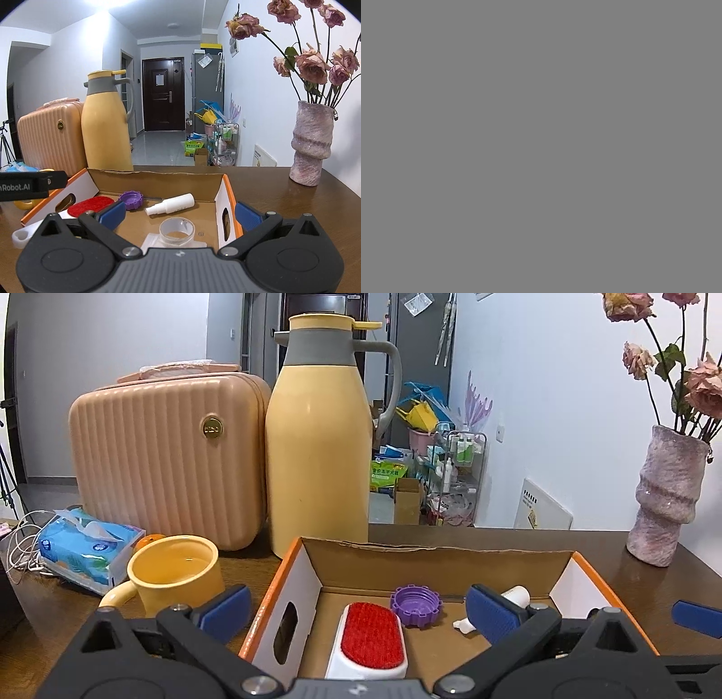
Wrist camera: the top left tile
The estimated width of the small white spray bottle at (171, 204) is 3 cm.
Measured end to end, the small white spray bottle at (171, 204) is approximately 10 cm.
The purple ribbed cap at (131, 199) and the open cardboard box at (155, 180) sit about 7 cm from each other.
